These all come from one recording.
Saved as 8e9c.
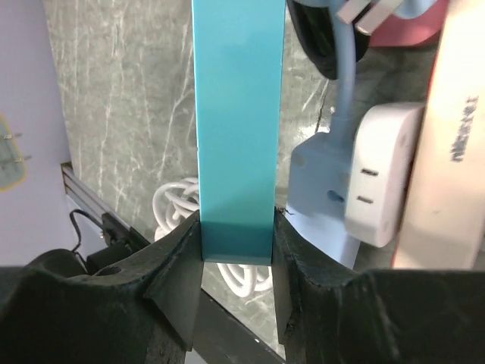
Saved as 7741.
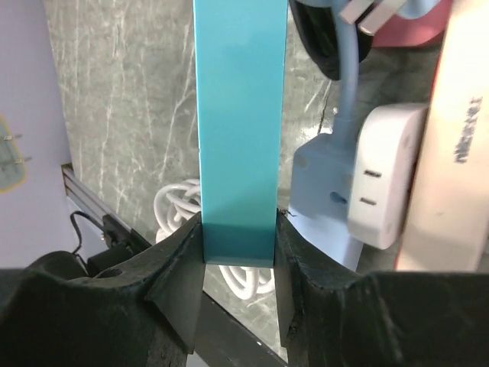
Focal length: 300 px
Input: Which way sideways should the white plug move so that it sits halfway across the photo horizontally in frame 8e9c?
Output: left
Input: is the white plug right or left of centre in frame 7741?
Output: right
